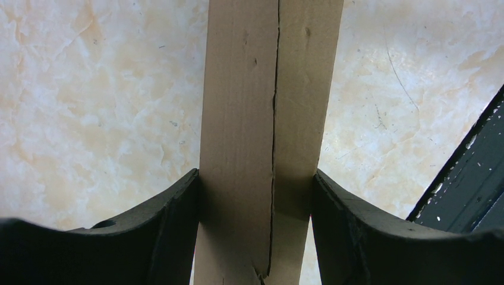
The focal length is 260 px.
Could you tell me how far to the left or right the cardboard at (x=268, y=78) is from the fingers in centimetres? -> Right: 0.5 cm
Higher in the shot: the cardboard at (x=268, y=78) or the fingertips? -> The cardboard at (x=268, y=78)
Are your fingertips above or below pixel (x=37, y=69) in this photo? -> Below
